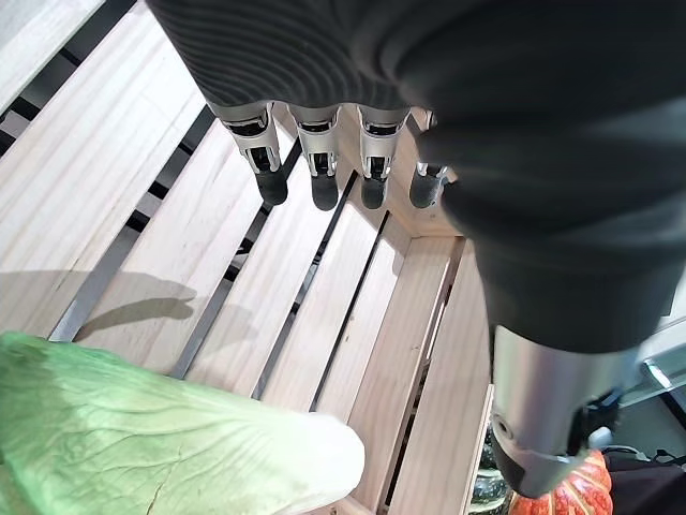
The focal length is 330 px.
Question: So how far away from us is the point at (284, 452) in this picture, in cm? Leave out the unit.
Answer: 23.1

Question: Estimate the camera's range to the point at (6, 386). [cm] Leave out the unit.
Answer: 14.4

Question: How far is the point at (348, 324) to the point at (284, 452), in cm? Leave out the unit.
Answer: 18.1

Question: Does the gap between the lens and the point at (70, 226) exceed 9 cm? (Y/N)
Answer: Y

